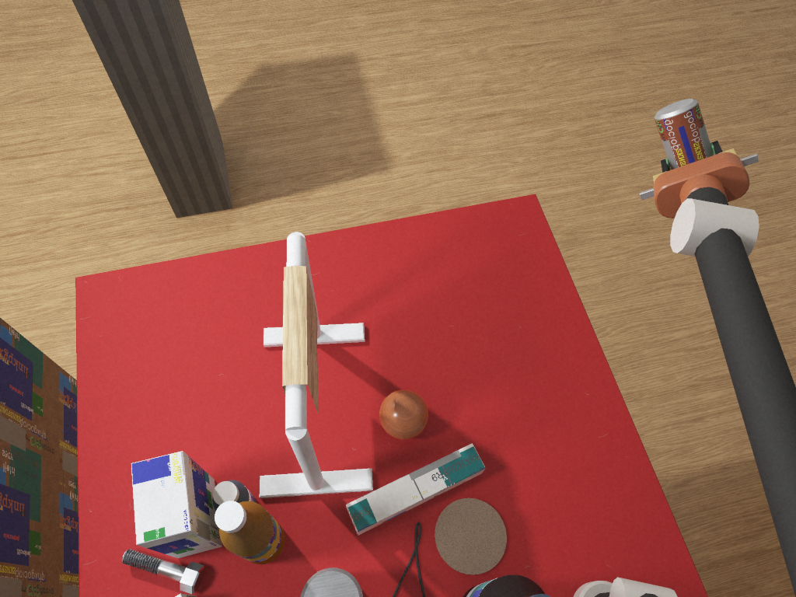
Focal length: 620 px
Operator: depth of the box at pixel <174, 506>
Roughly is fine.
Robot: 71cm
Operator: Find the distance between the coaster at pixel <470, 536> and the camera. Roughly is fine.
Robot: 86cm
Operator: Of the surface at <633, 92> and the bottle at pixel <249, 531>, which one is farther from the camera?
Robot: The surface at <633, 92>
